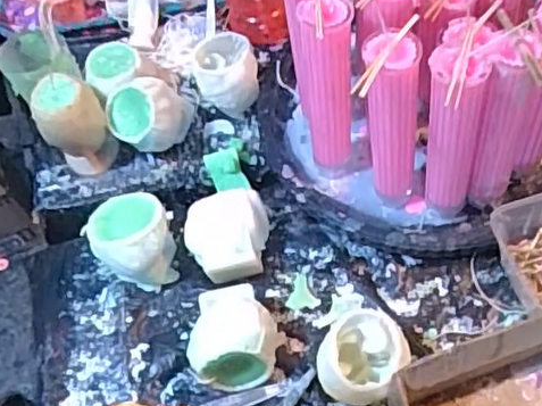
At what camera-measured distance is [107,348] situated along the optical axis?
25.85 inches

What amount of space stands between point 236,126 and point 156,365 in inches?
11.27

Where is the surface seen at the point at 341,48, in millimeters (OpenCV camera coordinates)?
(59, -129, 546)

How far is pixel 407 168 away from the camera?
2.073 ft

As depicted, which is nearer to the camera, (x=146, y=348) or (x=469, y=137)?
(x=469, y=137)

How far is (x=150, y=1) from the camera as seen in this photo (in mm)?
878

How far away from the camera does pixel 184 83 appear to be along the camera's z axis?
0.822 metres

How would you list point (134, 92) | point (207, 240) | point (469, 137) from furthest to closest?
1. point (134, 92)
2. point (207, 240)
3. point (469, 137)

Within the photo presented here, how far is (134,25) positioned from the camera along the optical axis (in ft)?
2.879

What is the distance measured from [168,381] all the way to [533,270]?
1.161 ft

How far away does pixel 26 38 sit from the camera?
797 mm

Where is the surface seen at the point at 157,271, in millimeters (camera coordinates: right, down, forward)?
(-108, 66, 669)

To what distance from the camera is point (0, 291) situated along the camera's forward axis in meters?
1.567

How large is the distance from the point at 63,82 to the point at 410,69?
380 millimetres

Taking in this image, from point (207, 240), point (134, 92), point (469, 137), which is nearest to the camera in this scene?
point (469, 137)

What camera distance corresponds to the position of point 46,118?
706 millimetres

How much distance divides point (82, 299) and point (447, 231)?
1.207 feet

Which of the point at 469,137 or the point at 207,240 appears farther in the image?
the point at 207,240

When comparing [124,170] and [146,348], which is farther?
[124,170]

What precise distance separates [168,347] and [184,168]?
0.690 feet

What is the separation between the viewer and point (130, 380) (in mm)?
638

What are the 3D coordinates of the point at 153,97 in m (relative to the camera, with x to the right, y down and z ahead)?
(-0.119, -0.110, 0.711)

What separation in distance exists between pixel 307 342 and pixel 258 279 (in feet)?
0.273
